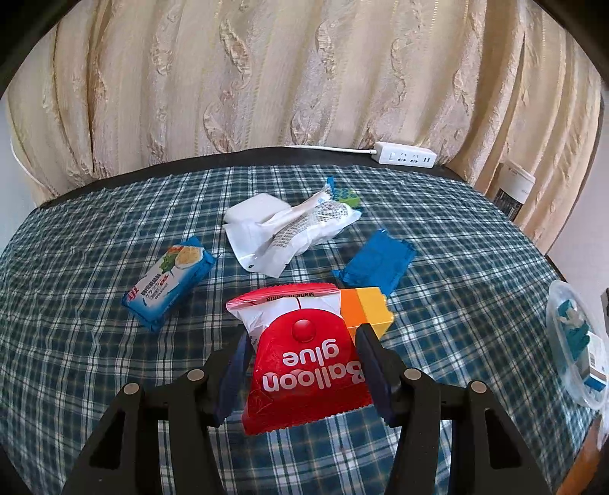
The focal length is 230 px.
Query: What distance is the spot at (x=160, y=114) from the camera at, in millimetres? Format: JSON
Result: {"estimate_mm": 296}
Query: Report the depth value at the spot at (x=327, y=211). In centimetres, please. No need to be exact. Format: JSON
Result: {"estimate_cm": 22}
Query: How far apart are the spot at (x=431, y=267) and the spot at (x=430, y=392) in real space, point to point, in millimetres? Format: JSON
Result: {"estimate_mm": 206}
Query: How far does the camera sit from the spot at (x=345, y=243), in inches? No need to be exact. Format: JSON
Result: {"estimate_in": 10}
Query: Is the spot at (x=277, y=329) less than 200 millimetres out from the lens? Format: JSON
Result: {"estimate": true}
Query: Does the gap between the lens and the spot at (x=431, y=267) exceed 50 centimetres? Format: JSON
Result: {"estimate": false}
